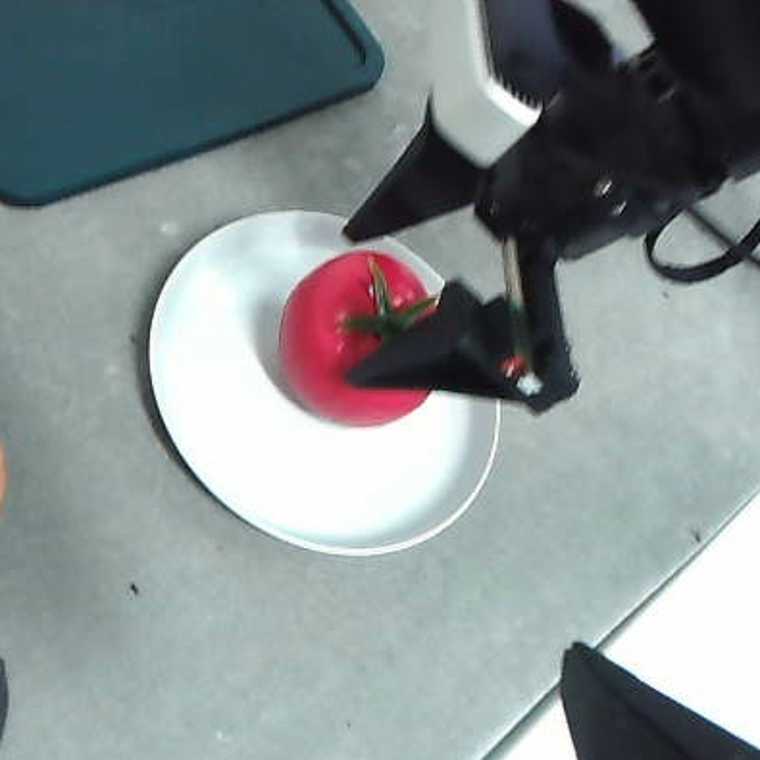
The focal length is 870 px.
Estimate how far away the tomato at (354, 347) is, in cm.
41.7
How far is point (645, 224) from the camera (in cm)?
31.8
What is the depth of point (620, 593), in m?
0.468
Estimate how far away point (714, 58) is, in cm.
27.9
